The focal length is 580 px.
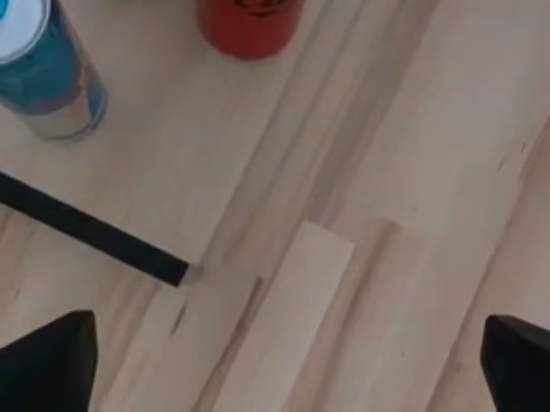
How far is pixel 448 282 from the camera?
0.417 m

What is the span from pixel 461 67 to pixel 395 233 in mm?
133

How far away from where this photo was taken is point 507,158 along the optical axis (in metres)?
0.432

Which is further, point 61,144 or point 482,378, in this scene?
point 482,378

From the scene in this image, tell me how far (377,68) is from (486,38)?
0.283 ft

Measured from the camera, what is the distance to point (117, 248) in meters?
0.223

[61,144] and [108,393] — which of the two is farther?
[108,393]

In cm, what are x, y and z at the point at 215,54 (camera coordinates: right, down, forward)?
(-3.8, -9.6, 37.5)

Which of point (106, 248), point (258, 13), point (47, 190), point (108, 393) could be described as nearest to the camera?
point (106, 248)

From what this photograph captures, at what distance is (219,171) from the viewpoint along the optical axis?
1.202 ft

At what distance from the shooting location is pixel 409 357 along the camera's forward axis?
40.8 centimetres

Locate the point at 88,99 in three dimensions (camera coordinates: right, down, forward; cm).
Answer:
(-10.3, -5.9, 32.1)

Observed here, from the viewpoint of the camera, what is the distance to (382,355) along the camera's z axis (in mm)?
406

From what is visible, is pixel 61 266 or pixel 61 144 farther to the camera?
pixel 61 266

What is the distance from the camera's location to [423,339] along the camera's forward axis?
0.410 meters

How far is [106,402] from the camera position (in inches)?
15.14

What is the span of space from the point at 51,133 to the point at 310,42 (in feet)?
0.648

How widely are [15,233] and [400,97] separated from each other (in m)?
0.290

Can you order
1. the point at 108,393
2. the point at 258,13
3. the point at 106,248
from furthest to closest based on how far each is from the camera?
the point at 108,393, the point at 258,13, the point at 106,248

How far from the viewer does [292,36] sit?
381 mm

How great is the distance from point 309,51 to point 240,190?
113mm

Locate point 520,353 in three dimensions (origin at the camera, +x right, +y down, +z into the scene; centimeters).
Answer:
(4.1, 2.5, 9.7)

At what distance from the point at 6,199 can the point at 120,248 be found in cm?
4.9
